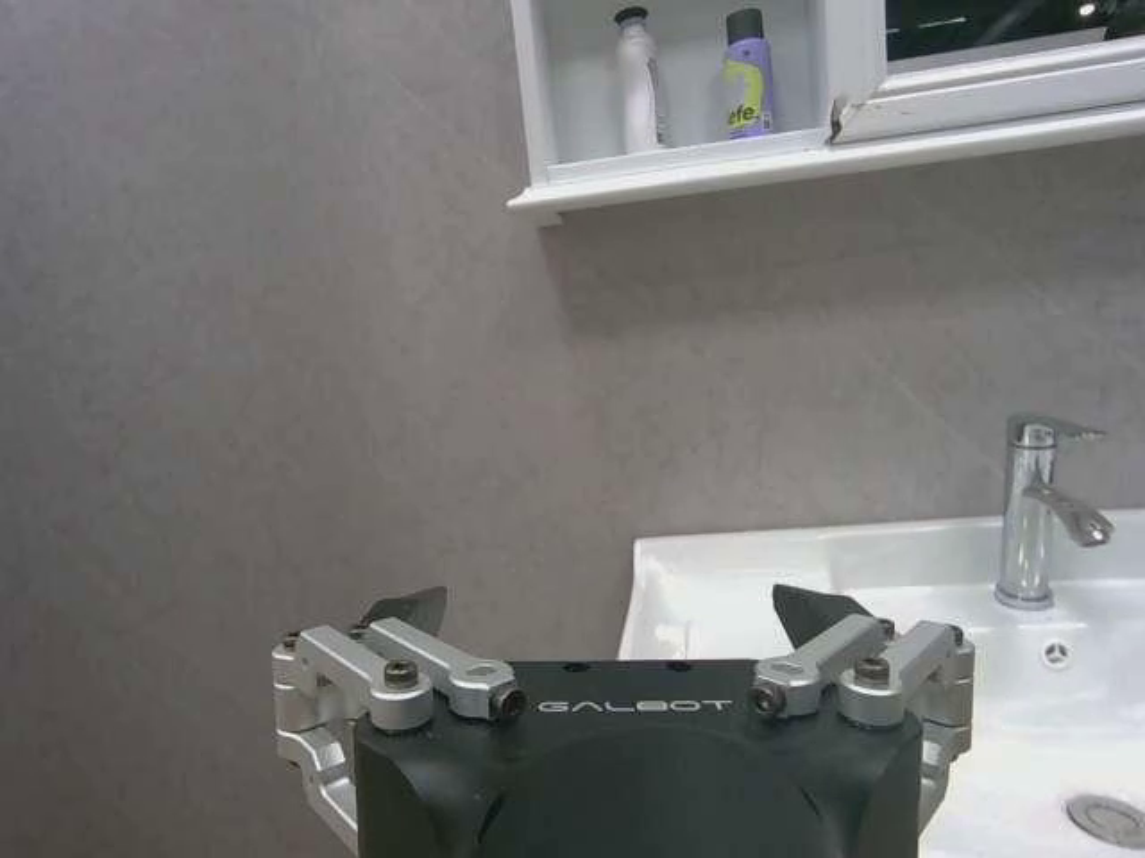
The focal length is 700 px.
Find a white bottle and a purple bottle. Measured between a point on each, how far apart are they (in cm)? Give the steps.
White bottle: at (646, 126), depth: about 68.3 cm
Purple bottle: at (748, 88), depth: about 65.2 cm
Difference in the image plane: about 9.5 cm
Depth difference = 68.3 - 65.2 = 3.1 cm
Distance = sqrt(difference in the image plane^2 + depth difference^2) = sqrt(9.5^2 + 3.1^2) = 10.0 cm
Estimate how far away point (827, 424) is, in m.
0.762
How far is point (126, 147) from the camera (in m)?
0.826
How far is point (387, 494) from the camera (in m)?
0.860
